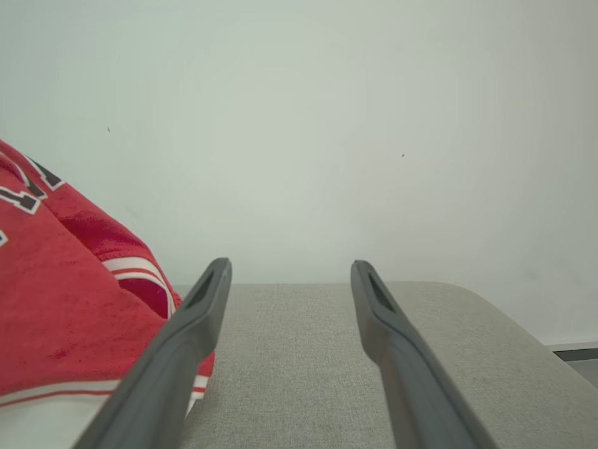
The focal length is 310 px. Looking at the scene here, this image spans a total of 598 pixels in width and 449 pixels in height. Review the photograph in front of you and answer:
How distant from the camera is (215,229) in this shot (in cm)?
64.9

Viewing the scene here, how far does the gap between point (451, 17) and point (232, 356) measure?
0.681 m

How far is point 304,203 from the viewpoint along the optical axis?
64.7 cm

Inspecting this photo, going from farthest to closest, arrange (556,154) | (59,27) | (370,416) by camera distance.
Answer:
(556,154) > (59,27) > (370,416)

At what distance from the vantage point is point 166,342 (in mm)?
75

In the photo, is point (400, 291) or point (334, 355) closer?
point (334, 355)

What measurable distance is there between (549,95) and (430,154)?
0.861 feet

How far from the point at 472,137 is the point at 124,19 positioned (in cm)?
69.1

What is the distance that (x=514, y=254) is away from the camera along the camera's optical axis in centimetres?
70.1

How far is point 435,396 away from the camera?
6.1 cm

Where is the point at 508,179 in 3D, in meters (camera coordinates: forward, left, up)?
(0.660, -0.444, 0.096)

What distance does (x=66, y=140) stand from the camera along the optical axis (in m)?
0.596

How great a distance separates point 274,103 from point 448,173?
0.381m

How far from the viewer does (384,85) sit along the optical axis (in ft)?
1.989

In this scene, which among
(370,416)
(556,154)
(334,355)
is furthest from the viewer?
(556,154)

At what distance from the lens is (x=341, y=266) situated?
2.241 ft

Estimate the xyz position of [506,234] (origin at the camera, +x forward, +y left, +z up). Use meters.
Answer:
(0.687, -0.463, -0.022)

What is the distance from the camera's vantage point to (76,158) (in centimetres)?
60.3

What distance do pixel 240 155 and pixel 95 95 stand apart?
0.289m

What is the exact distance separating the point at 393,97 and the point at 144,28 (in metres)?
0.473

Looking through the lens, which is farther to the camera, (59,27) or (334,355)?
(59,27)

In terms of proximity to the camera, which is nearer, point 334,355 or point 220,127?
point 334,355

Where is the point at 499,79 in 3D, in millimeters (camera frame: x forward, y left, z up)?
(614, -389, 281)
